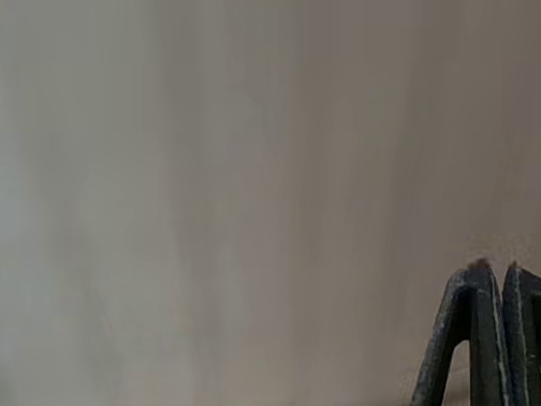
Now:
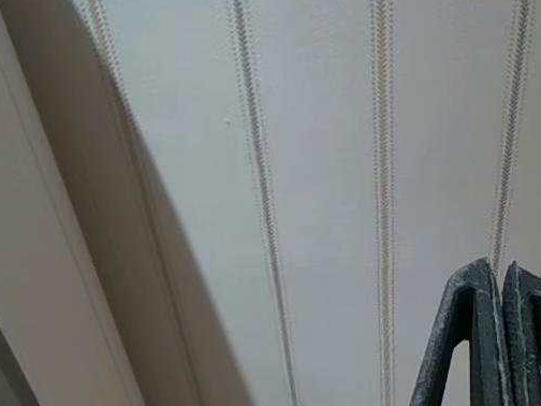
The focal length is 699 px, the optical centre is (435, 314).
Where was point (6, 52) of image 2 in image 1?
out of view
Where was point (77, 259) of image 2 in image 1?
out of view
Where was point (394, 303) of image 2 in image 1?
[98, 271]
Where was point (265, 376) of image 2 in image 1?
out of view
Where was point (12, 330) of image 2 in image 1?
out of view
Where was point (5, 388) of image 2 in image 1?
out of view
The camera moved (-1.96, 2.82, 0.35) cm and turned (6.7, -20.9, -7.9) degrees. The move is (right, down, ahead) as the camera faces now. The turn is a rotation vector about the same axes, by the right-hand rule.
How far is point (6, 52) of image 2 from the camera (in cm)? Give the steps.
Match in image 1: out of view, so can't triangulate
Depth ≈ 57.1 cm
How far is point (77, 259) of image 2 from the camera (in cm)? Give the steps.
Match in image 1: out of view, so can't triangulate
Depth ≈ 69.5 cm
